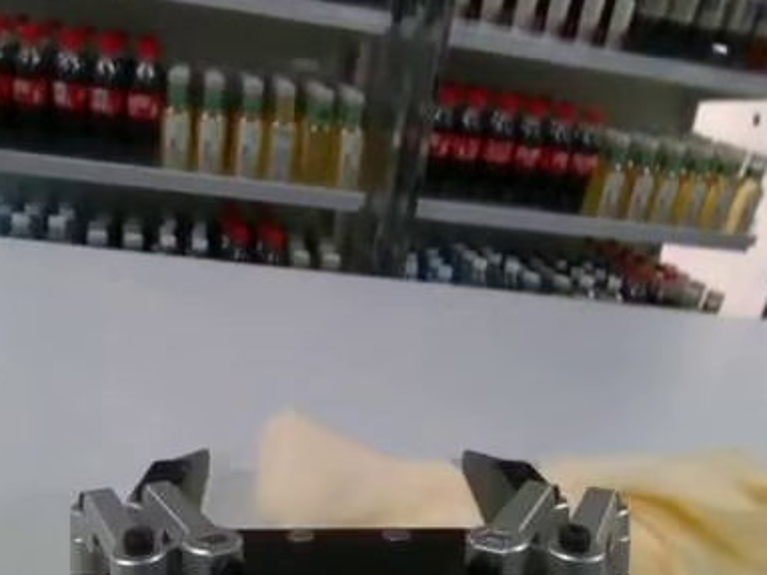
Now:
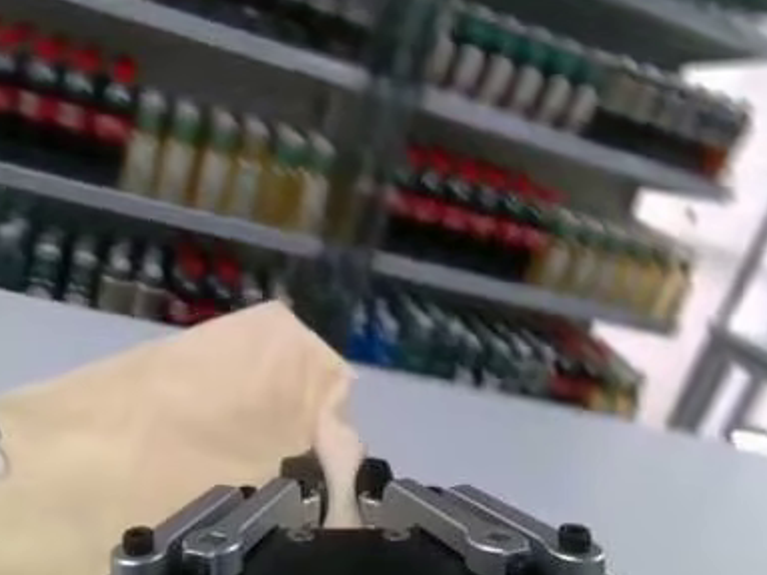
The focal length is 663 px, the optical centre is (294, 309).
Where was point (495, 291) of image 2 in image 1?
[550, 224]
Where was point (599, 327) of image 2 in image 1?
[668, 252]
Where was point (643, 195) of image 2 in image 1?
[700, 105]
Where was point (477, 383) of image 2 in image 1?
hidden
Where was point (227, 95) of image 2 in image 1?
[253, 58]
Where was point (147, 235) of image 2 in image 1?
[191, 211]
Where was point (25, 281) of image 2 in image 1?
hidden
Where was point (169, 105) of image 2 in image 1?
[197, 76]
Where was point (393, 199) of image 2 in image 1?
[432, 142]
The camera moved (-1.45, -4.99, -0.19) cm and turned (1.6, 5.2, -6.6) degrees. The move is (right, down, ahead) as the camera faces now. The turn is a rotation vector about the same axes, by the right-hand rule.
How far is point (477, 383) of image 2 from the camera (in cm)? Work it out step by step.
In image 1: hidden, so can't triangulate
Estimated depth ≈ 163.3 cm
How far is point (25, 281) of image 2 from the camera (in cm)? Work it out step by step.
In image 1: hidden, so can't triangulate
Estimated depth ≈ 137.1 cm
